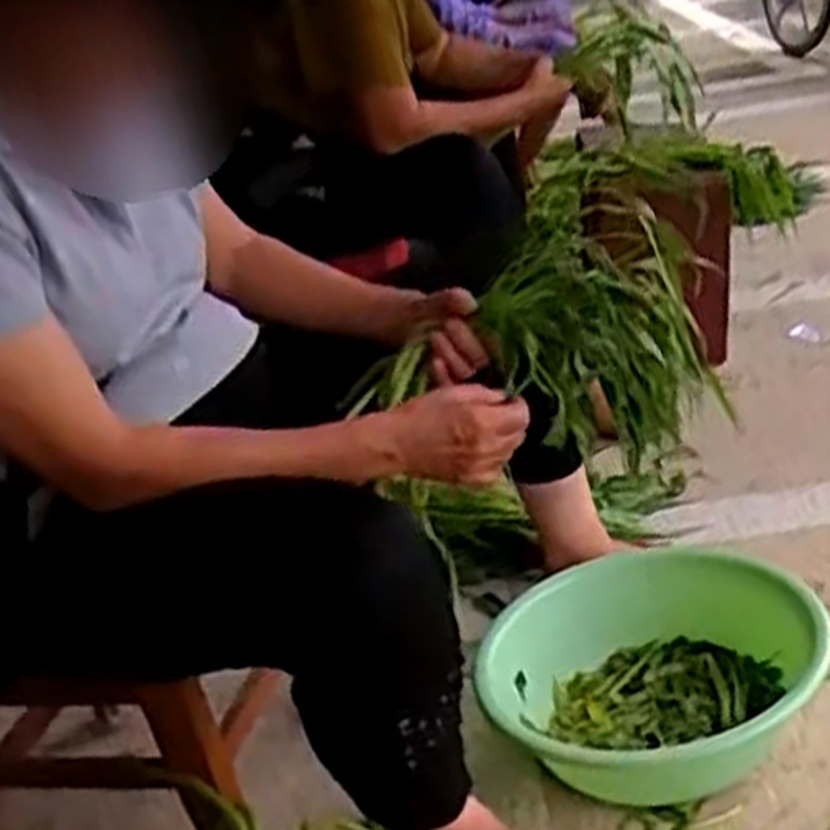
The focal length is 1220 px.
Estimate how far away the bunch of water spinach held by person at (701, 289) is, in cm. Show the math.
Edge pixels: (343, 270), (724, 176)
Real size ≈ 33.2 cm
Size in the image = √((724 - 343)² + (270 - 176)²) = 392 px
Distance = focal length × real size / size in the image = 1220 × 33.2 / 392 = 103.3 cm
